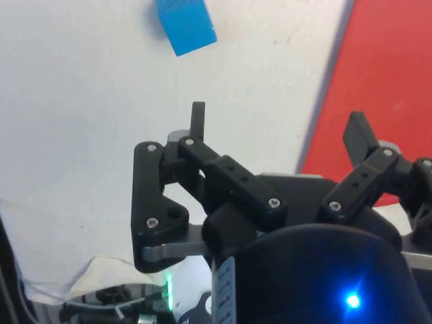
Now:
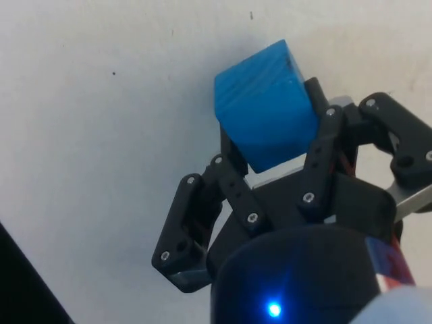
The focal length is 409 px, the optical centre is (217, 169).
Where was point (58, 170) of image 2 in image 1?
[25, 49]
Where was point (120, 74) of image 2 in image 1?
out of view
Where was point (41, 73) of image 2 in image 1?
out of view
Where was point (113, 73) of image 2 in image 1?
out of view
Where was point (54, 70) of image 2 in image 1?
out of view
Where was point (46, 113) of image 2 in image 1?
out of view
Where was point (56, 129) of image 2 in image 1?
[35, 14]
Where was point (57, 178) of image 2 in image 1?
[22, 56]
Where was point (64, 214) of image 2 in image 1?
[17, 89]
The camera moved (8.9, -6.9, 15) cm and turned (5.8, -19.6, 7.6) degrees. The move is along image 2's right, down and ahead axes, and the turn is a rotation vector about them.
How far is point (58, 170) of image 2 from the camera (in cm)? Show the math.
Same point in image 1: (25, 49)
Lens distortion: small
Corrected for the turn = (25, 49) rotated by (-5.8, 19.6, -7.6) degrees = (170, 117)
Shift in x = 170 - 58 = 112 px
Pixels from centre = 170 - 217 = -47 px
Depth = (focal length * move right - pixels from centre * move ahead) / shift = (409 * 8.9 - (-47) * 15) / 112 = (3640.1 - (-705)) / 112 = 4345.1 / 112 = 38.8 cm
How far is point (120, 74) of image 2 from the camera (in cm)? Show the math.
Same point in image 1: out of view, so can't triangulate
Depth by eye ~ 32.3 cm
